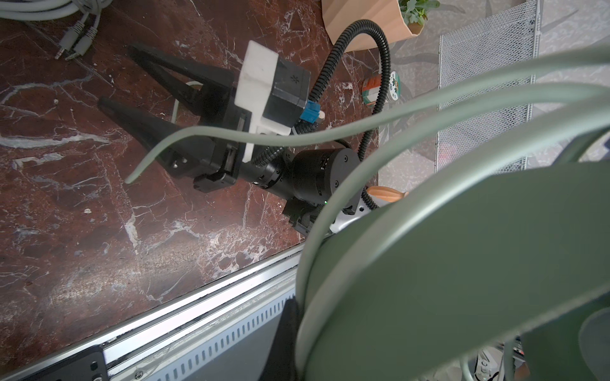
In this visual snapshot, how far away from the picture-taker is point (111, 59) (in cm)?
26.7

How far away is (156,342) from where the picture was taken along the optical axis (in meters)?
0.325

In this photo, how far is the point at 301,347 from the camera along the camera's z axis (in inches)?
2.59

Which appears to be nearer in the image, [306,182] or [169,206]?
[306,182]

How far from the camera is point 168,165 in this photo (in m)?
0.196

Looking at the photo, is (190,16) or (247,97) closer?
(247,97)

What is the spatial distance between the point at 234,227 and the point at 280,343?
0.352 metres

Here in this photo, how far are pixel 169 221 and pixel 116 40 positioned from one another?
231 millimetres

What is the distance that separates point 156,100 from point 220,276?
28.6 cm

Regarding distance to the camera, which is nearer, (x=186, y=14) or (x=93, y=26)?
(x=93, y=26)

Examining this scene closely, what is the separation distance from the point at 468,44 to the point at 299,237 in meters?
0.650

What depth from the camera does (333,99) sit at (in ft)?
1.880

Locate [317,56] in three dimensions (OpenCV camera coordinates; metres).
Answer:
(0.034, -0.304, 0.520)

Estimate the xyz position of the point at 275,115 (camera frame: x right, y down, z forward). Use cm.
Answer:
(-2.1, -5.1, 15.7)

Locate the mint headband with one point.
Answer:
(462, 264)

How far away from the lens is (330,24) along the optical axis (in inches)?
19.99

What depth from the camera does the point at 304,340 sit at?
0.216 ft

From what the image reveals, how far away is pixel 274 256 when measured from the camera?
1.553 ft
